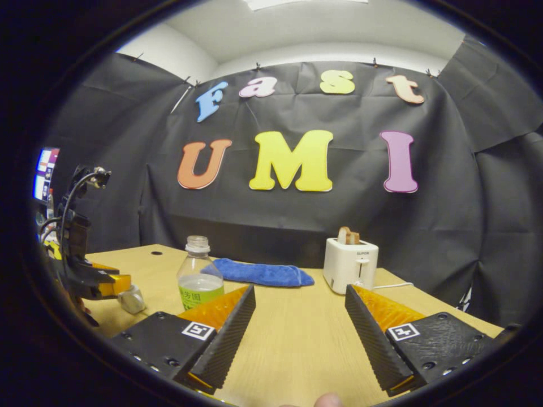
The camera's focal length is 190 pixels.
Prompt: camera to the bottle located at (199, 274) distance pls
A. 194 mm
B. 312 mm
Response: A. 194 mm

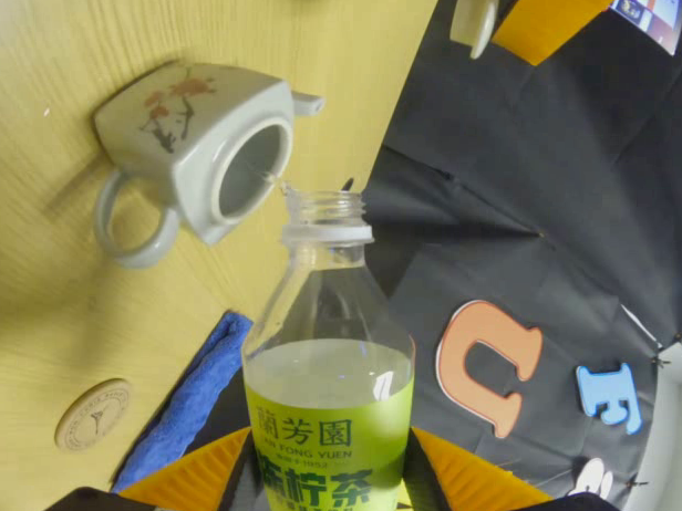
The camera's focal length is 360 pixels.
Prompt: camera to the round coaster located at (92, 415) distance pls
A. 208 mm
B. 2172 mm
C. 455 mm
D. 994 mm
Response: A. 208 mm

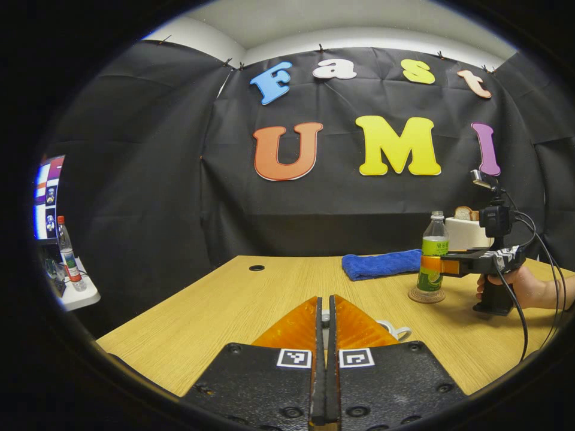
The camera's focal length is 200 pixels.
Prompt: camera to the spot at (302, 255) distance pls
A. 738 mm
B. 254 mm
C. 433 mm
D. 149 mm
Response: A. 738 mm

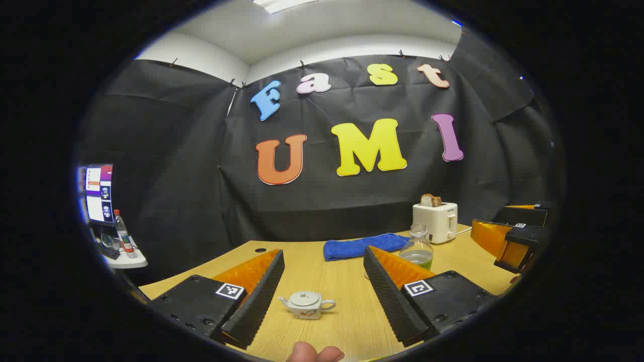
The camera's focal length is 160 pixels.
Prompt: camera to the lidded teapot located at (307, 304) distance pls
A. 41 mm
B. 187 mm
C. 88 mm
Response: B. 187 mm

